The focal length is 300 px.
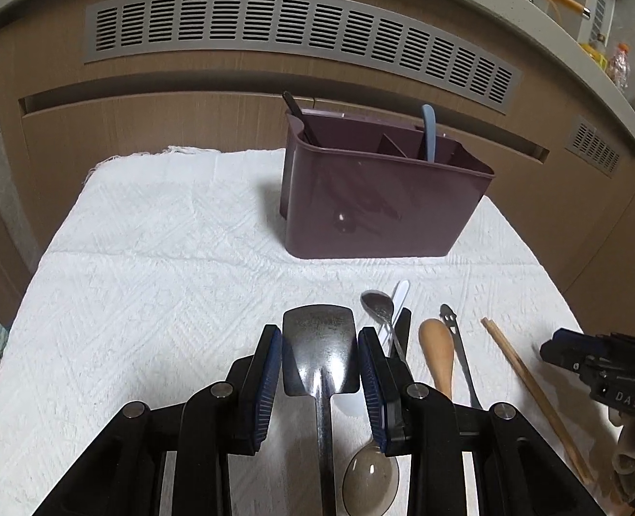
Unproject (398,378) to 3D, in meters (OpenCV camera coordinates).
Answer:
(0.024, 0.035, 0.080)

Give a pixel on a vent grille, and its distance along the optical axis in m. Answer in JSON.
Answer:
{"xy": [297, 32], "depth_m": 0.263}

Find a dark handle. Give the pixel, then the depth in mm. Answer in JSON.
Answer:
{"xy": [297, 114], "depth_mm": 231}

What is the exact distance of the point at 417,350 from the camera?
0.213 m

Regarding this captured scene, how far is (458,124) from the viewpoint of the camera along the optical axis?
1.233ft

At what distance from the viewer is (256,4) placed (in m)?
0.230

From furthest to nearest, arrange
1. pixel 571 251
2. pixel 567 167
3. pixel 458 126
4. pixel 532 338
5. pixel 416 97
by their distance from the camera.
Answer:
1. pixel 571 251
2. pixel 567 167
3. pixel 458 126
4. pixel 416 97
5. pixel 532 338

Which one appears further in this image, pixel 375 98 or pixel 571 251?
pixel 571 251

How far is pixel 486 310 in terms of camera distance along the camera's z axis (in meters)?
0.255

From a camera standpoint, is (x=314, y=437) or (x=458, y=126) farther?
(x=458, y=126)

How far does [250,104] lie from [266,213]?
14.7cm

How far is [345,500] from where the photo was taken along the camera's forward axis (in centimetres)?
12.5

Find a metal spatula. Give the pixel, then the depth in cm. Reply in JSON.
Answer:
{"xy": [319, 353], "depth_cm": 11.6}

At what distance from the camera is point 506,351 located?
0.221 m

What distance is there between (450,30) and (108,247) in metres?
0.454

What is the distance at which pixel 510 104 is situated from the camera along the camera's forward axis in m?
0.341

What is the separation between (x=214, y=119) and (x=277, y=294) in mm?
245

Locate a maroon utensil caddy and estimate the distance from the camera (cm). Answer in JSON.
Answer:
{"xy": [365, 208], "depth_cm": 23.2}

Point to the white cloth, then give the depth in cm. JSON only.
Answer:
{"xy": [148, 290], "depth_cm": 20.2}

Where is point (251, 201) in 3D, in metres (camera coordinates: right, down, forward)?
(-0.070, -0.059, 0.305)

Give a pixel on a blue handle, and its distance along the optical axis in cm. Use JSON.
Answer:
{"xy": [430, 131], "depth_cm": 26.7}

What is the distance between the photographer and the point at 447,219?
0.854 ft

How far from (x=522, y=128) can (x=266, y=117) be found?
40.6 cm
